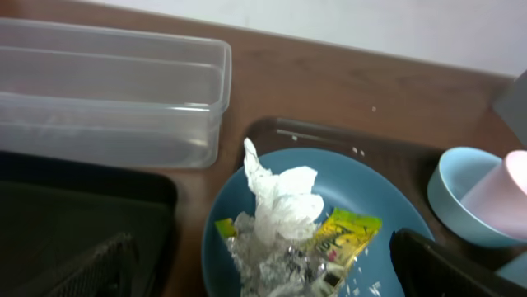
From the camera's own point of view, is the light-blue bowl at (467, 163) toward its left or right?
=> right
Should the camera pan right to bring the round blue plate at (354, 189) to the centre of the shot?
=> yes
Scanning the camera image from right to left, does the cup at (495, 200) show up later than the gripper?
=> no
Which side of the cup at (495, 200) is its near side to the gripper, right or left, as the camera sees it?
=> left
